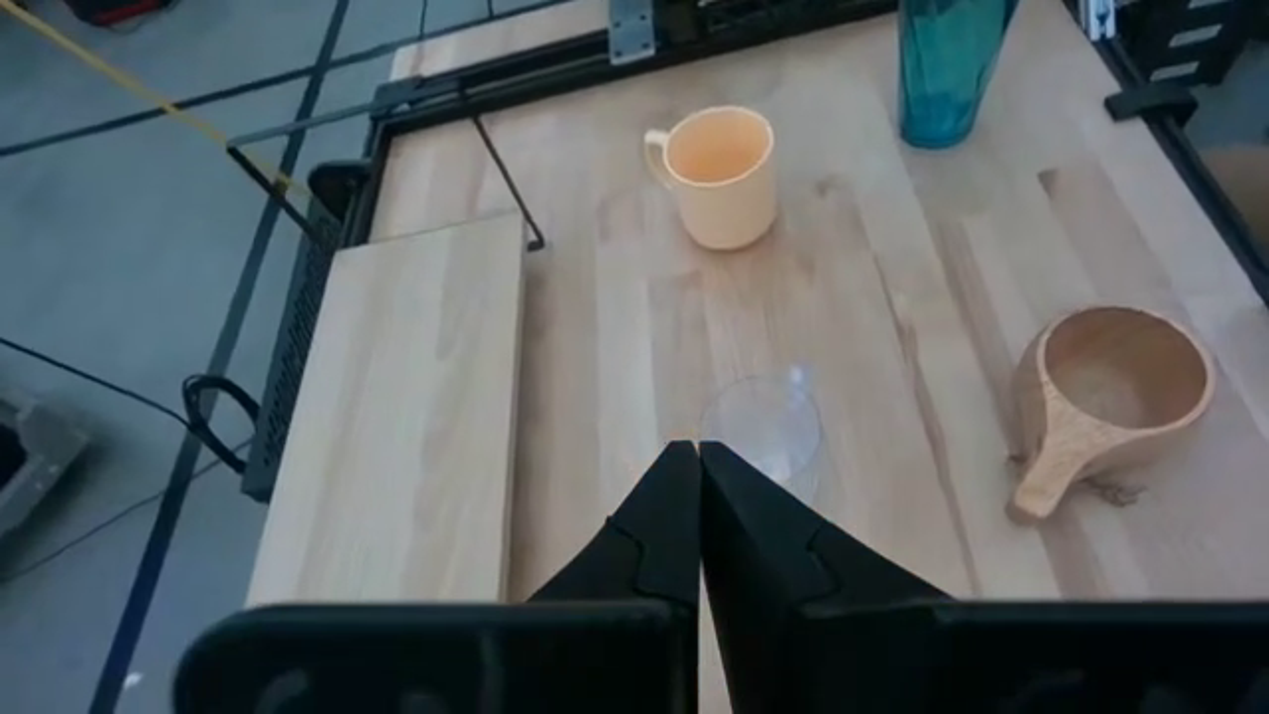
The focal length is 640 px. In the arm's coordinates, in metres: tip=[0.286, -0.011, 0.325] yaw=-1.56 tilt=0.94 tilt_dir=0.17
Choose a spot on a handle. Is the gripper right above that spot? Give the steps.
Handle: at (1055, 467)
Where the gripper would land: (780, 690)
Offset right in the picture ≈ 0.162 m
Offset up in the picture ≈ 0.096 m
Picture right, in the arm's axes = (cos(yaw), sin(yaw)) = (cos(-1.56), sin(-1.56)) = (0.011, -1.000)
Picture up, in the arm's axes = (-sin(yaw), cos(yaw)) = (1.000, 0.011)
Move = offset right × picture right + offset up × picture up = 0.162 × (0.011, -1.000) + 0.096 × (1.000, 0.011) = (0.098, -0.161) m
New position = tip + move = (0.286, -0.011) + (0.098, -0.161) = (0.384, -0.172) m
Length of the move = √(0.098² + (-0.161)²) = 0.188 m
Lined up (within 0.02 m)? 0.188 ≥ 0.02, so no
